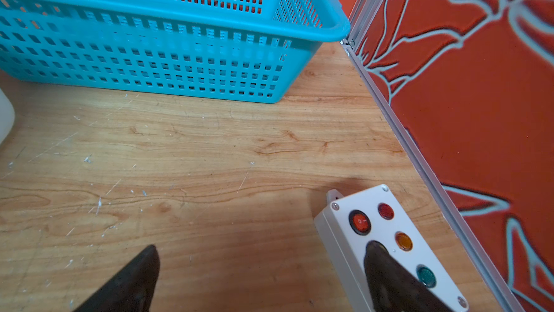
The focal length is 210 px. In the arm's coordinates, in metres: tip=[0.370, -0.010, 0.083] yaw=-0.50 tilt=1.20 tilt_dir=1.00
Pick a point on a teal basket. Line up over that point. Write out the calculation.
Teal basket: at (209, 23)
Where the gripper would land: (245, 284)
Offset right in the image ≈ -0.046 m
Offset up in the image ≈ 0.132 m
Image right, in the arm's axes = (cos(yaw), sin(yaw)) = (cos(-0.50), sin(-0.50)) = (0.878, -0.479)
Image up, in the arm's axes = (-sin(yaw), cos(yaw)) = (0.479, 0.878)
Move = offset right × image right + offset up × image up = -0.046 × (0.878, -0.479) + 0.132 × (0.479, 0.878) = (0.023, 0.138) m
Target = tip + move = (0.370, -0.010) + (0.023, 0.138) = (0.393, 0.128) m
Length of the move = √(0.023² + 0.138²) = 0.140 m
Lined up before the move (within 0.02 m)? 0.140 ≥ 0.02, so no
